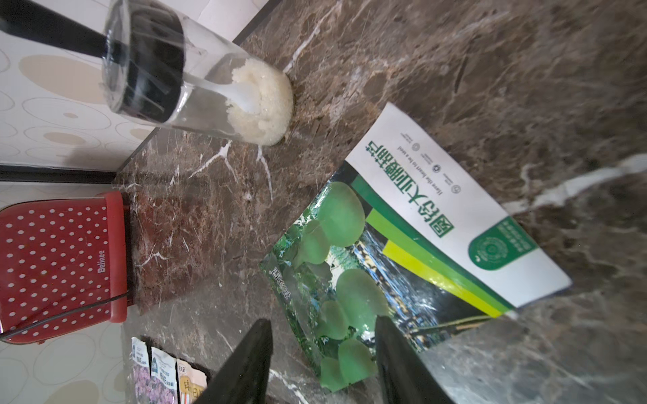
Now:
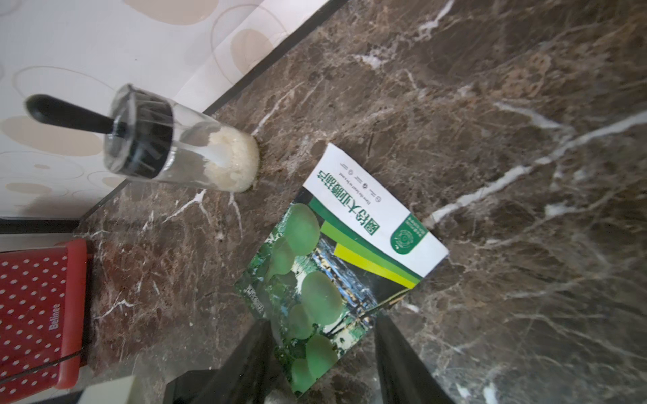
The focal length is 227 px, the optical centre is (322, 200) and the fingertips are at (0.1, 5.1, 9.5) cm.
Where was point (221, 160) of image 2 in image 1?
[247, 104]
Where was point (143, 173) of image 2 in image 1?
[151, 114]
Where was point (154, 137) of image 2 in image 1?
[159, 61]
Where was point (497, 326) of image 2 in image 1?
out of view
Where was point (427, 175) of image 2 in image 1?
[564, 121]
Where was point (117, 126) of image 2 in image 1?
[111, 47]
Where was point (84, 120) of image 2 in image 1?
[67, 33]
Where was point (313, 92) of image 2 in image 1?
[371, 1]
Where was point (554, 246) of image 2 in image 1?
out of view
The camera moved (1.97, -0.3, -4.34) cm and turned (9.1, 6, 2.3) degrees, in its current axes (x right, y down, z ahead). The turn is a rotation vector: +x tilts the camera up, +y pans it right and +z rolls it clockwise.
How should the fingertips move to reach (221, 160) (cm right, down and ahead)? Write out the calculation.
Same point in image 1: (247, 104)
Lens distortion: small, but non-square pixels can throw off triangulation
Estimated depth ≈ 20.5 cm
Right of the camera ≈ -9.1 cm
Down from the camera ≈ -3.4 cm
Offset = (right, down, depth) − fingertips = (-9.1, -3.4, 20.5) − (0.1, 5.1, 9.5) = (-9.2, -8.5, 11.0) cm
Between the fingers? no
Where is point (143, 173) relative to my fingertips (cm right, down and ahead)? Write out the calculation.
Same point in image 1: (151, 114)
Lens distortion: small
Corrected for the turn = (151, 114) rotated by (-9.1, -6, -2.3) degrees = (117, 155)
Shift in x = 117 − 143 = -26 px
Pixels from centre = 117 − 322 = -205 px
Depth = (focal length × move right − pixels from centre × move ahead) ÷ shift = (227 × 1.97 − (-205) × (-4.34)) ÷ (-26) = (447.19 − 889.7) ÷ (-26) = -442.51 ÷ (-26) = 17.0 cm
Right of the camera ≈ -13.5 cm
Down from the camera ≈ -1.9 cm
Offset = (right, down, depth) − fingertips = (-13.5, -1.9, 17.0) − (0.1, 5.1, 9.5) = (-13.6, -7.0, 7.5) cm
Between the fingers? no
